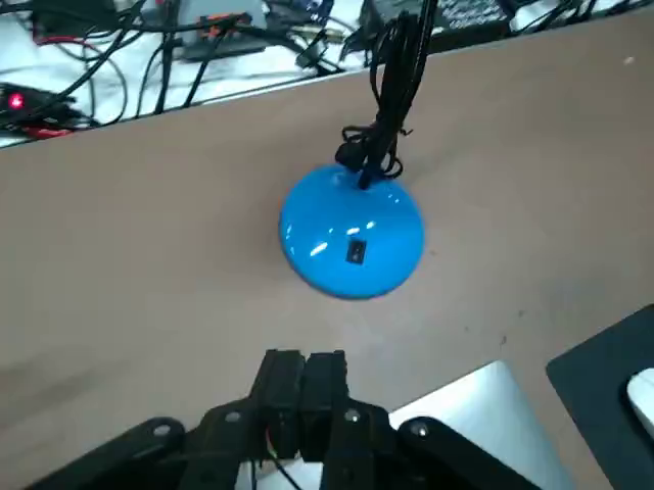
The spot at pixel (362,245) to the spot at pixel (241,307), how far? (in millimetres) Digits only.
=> 117
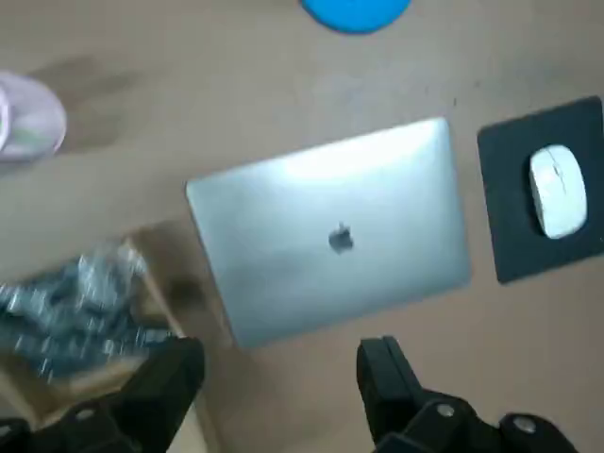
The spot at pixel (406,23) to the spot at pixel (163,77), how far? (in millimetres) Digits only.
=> 267
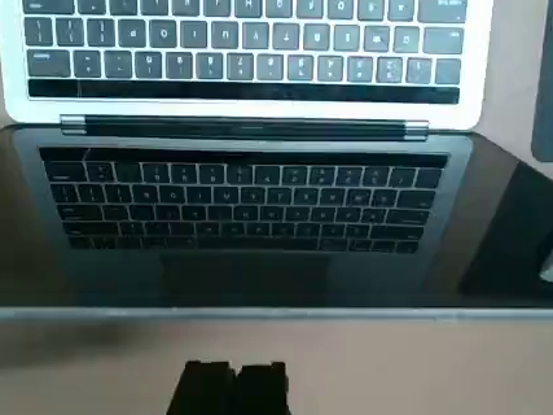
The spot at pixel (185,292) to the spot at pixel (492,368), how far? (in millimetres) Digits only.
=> 317
